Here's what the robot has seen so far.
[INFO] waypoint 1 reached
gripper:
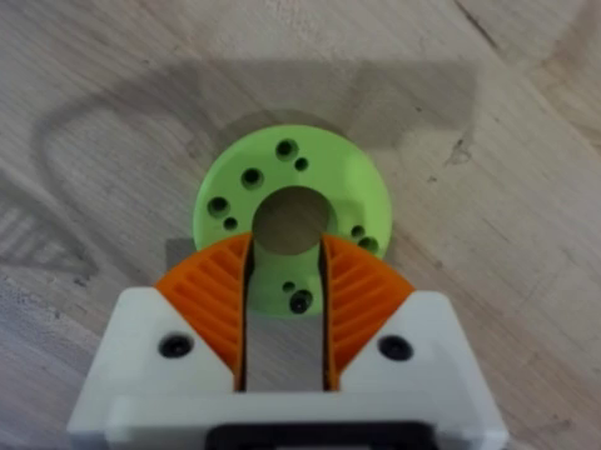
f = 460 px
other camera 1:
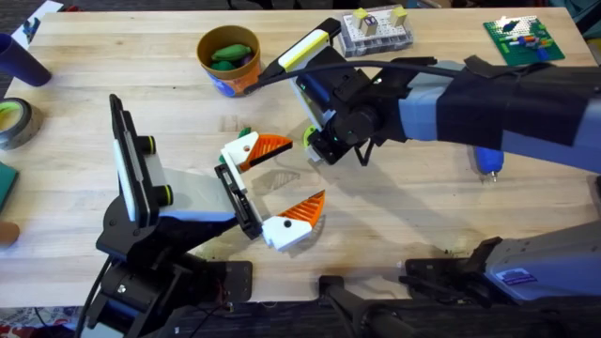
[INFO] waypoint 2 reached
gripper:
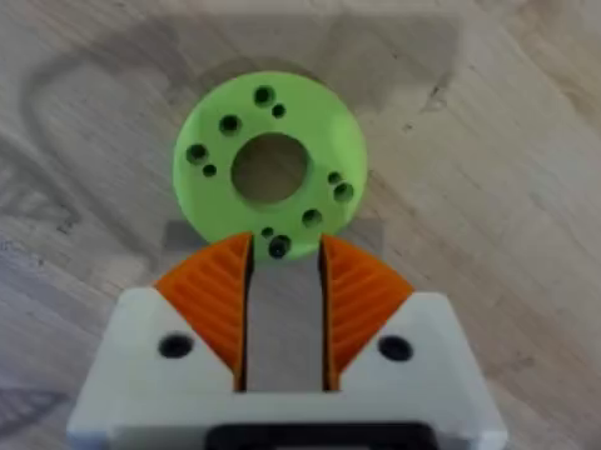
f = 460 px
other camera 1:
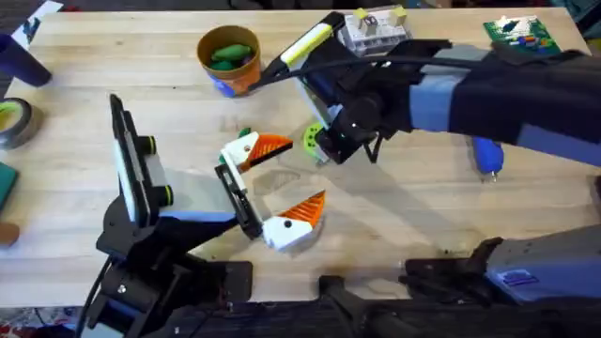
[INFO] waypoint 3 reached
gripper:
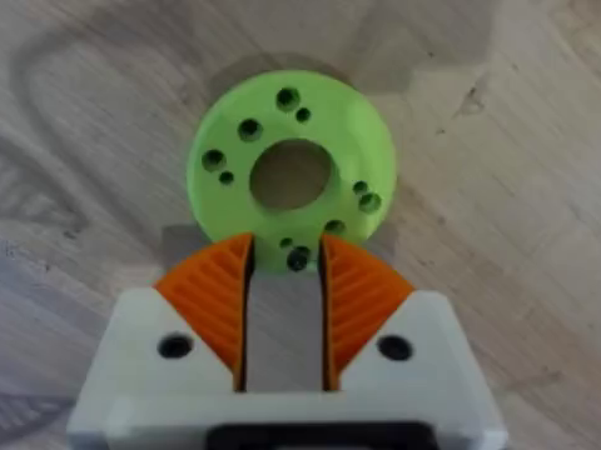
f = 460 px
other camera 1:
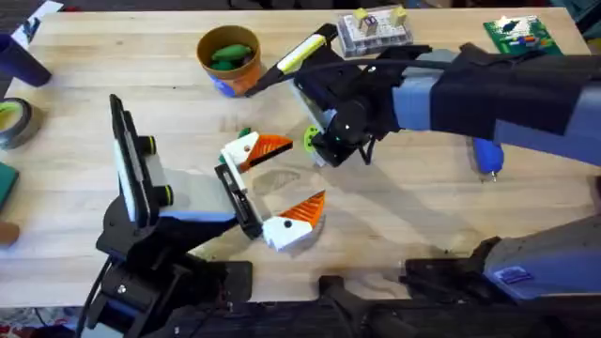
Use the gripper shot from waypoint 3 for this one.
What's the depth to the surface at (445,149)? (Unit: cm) 21.2 cm.
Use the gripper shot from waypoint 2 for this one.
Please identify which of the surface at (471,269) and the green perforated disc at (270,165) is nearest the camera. The green perforated disc at (270,165).
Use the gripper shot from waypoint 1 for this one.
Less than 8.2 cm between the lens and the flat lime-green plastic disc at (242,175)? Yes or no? No.
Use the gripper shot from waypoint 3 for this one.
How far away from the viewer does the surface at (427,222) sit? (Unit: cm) 22.6 cm.
